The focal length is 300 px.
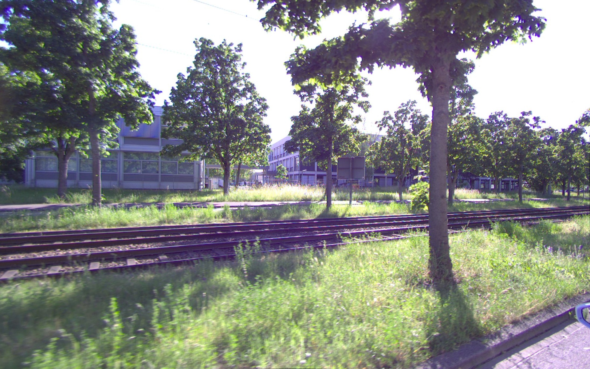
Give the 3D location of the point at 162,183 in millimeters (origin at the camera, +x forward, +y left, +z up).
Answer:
(35727, 15959, 383)

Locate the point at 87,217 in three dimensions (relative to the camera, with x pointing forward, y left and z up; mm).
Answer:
(10429, 7248, -1022)

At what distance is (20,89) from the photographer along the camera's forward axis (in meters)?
10.1

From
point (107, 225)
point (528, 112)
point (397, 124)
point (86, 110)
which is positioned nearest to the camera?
point (107, 225)

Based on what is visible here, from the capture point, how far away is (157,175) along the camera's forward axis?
35285 millimetres

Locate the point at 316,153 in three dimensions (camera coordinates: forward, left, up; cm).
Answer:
(1746, -112, 183)

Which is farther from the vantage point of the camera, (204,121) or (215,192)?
(215,192)

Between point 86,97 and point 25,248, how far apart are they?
20.8 ft

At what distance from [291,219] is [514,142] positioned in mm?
25704

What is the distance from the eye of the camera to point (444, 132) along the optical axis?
15.4 ft

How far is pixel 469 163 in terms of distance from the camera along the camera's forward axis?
143 feet

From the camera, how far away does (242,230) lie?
33.5 ft

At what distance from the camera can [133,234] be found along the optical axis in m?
9.70

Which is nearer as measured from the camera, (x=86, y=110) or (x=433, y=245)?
(x=433, y=245)

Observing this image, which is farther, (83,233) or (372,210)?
(372,210)

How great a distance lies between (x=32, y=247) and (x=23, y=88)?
5.99 metres

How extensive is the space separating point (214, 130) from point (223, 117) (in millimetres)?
4053

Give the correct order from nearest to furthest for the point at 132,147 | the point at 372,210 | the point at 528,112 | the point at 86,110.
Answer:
the point at 86,110 → the point at 372,210 → the point at 528,112 → the point at 132,147

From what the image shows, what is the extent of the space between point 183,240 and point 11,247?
383 centimetres

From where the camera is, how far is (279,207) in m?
16.0

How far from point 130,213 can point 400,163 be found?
3342cm

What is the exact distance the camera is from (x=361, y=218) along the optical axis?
1497 cm

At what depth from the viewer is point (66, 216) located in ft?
33.6
